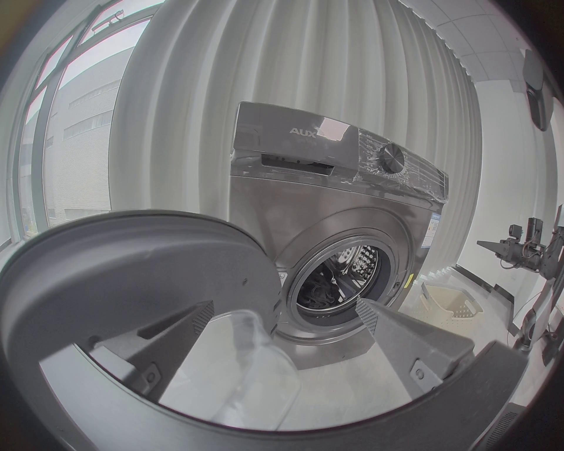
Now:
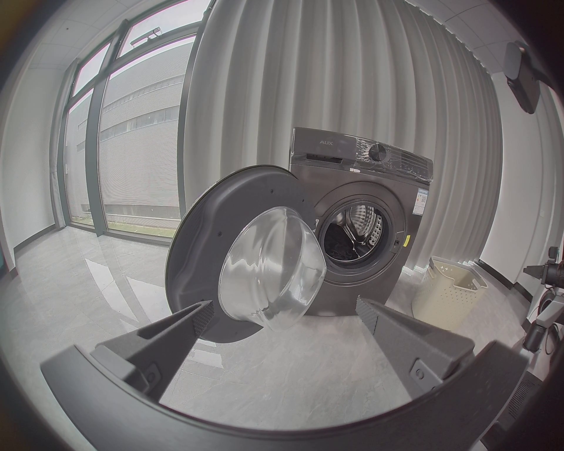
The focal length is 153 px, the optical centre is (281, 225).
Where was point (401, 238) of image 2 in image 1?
[403, 278]
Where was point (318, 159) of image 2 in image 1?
[287, 166]
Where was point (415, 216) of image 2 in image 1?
[423, 250]
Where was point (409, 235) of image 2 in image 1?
[412, 274]
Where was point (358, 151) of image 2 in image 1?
[362, 154]
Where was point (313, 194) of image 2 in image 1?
[277, 233]
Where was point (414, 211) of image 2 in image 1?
[423, 244]
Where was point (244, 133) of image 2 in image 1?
[185, 127]
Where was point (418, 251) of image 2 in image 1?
hidden
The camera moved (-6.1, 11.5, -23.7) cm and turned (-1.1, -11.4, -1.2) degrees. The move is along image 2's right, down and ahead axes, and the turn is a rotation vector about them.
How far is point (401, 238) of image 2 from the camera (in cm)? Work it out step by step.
Same point in image 1: (403, 278)
Lens distortion: too large to triangulate
Depth by eye ≈ 54.5 cm
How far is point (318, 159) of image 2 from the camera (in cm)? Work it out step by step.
Same point in image 1: (287, 166)
Lens distortion: small
With the camera's turn undone = (287, 166) rotated by (1.1, 11.4, 1.2) degrees = (320, 161)
Shift in x = 320 - 318 = 2 px, too small to triangulate
Depth by eye ≈ 46.5 cm
